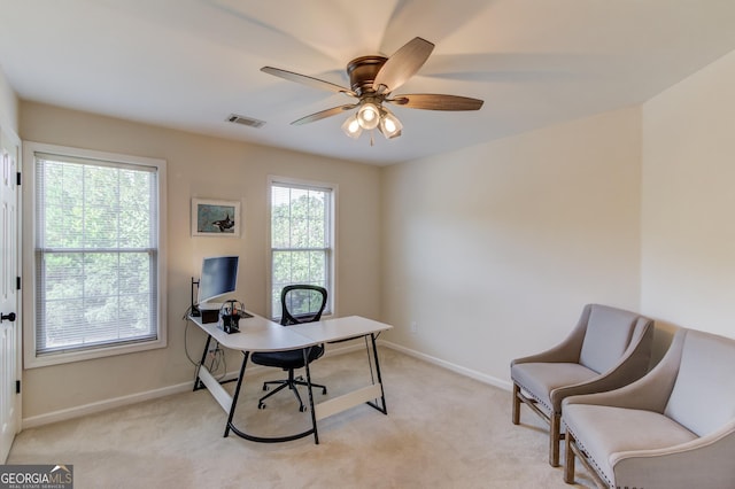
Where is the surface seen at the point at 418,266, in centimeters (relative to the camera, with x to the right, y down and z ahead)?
(66, 29, 431)

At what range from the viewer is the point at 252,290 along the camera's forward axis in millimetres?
3717

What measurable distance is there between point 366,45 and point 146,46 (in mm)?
1215

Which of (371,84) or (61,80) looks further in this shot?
(61,80)

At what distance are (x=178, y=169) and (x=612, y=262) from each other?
3.93 meters

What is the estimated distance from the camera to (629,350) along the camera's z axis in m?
2.21

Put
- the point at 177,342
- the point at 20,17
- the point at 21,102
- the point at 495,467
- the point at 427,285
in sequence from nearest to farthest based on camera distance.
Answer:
the point at 20,17, the point at 495,467, the point at 21,102, the point at 177,342, the point at 427,285

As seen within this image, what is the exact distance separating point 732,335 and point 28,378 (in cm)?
476

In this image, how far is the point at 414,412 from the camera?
9.32 ft

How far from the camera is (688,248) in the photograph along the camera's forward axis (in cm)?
217

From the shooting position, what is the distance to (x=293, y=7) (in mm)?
1527

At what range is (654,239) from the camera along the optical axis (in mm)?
2463

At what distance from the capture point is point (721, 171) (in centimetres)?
195

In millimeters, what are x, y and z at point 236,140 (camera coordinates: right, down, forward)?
(-1400, -1107, 3564)

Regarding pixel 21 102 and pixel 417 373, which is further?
pixel 417 373

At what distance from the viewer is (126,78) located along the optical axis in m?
2.20

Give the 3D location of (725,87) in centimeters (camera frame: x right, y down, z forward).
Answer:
(205, -90, 191)

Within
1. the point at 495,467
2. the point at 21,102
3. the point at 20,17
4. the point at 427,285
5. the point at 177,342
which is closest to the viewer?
the point at 20,17

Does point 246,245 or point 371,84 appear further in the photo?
point 246,245

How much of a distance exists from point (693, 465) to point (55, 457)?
359cm

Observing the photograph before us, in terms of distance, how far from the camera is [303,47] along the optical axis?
184 cm

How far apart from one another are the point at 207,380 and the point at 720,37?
4.21 meters

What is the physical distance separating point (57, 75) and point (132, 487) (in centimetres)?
261
